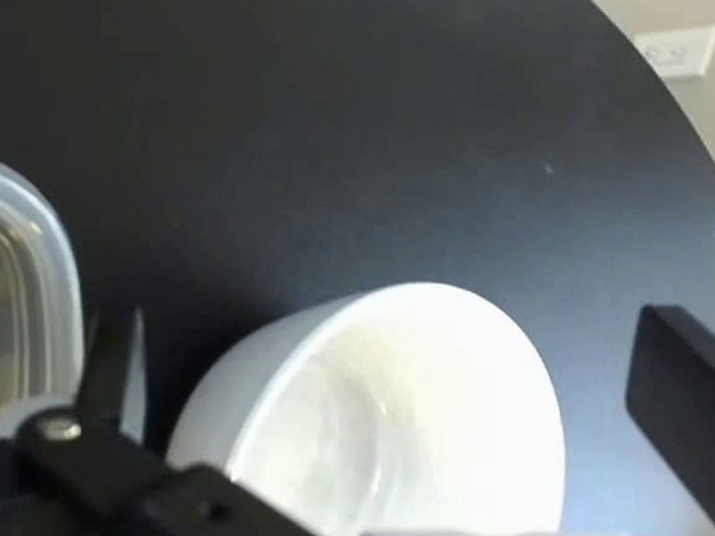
**how far apart the spot at pixel (332,79) and the spot at pixel (115,227)
In inches, please.**
4.5in

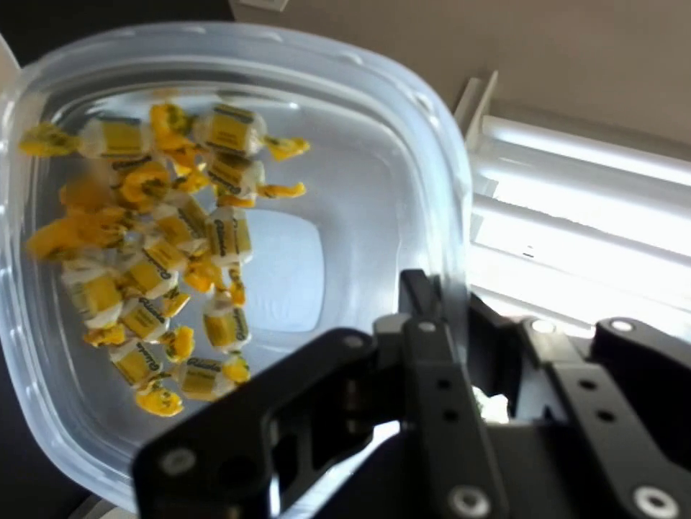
**how far apart the blinds @ (633,252) and the spot at pixel (617,78)
In inches, please.**
11.4in

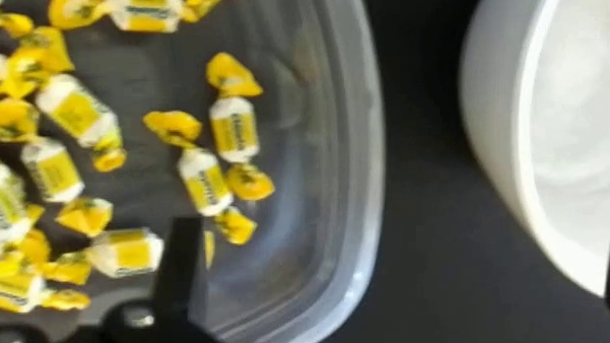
**how far apart the spot at pixel (12,301) and the box @ (364,117)
In inches, please.**
5.5in

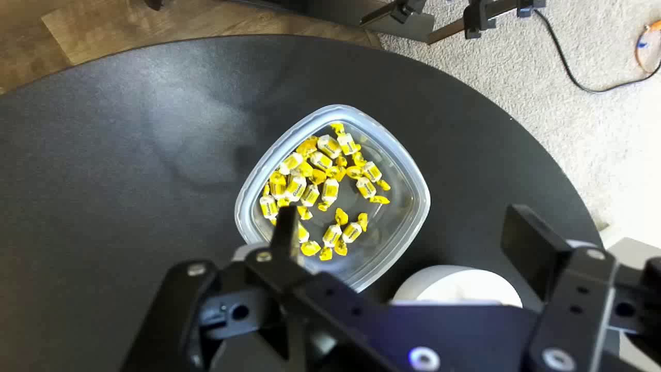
**how far apart the bowl @ (420,283) and the spot at pixel (199,301)
In inches, please.**
14.7in

